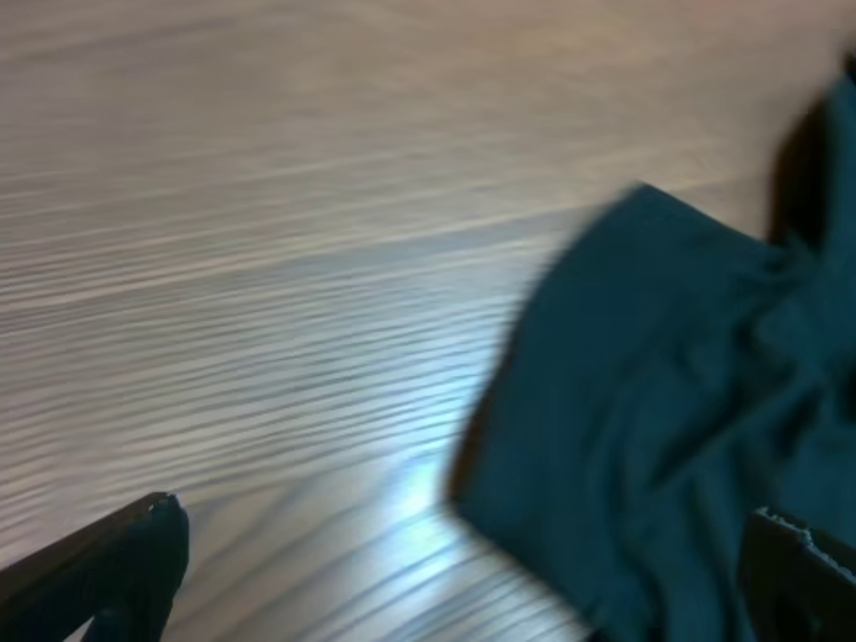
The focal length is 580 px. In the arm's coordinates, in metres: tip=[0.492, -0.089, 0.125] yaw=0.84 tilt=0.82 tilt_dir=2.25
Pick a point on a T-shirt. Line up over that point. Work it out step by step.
T-shirt: pixel (740, 373)
Spot straight below the gripper: (404, 532)
Offset right in the picture ≈ 0.150 m
Offset up in the picture ≈ 0.069 m
Picture right, in the arm's axes = (cos(yaw), sin(yaw)) = (cos(0.84), sin(0.84)) = (0.667, 0.745)
Picture up, in the arm's axes = (-sin(yaw), cos(yaw)) = (-0.745, 0.667)
Move = offset right · picture right + offset up · picture up = 0.150 · (0.667, 0.745) + 0.069 · (-0.745, 0.667) = (0.049, 0.158) m
New position = tip + move = (0.492, -0.089) + (0.049, 0.158) = (0.541, 0.069) m
Length of the move = √(0.049² + 0.158²) = 0.165 m
Lined up before moving (within 0.02 m)? 0.165 ≥ 0.02, so no
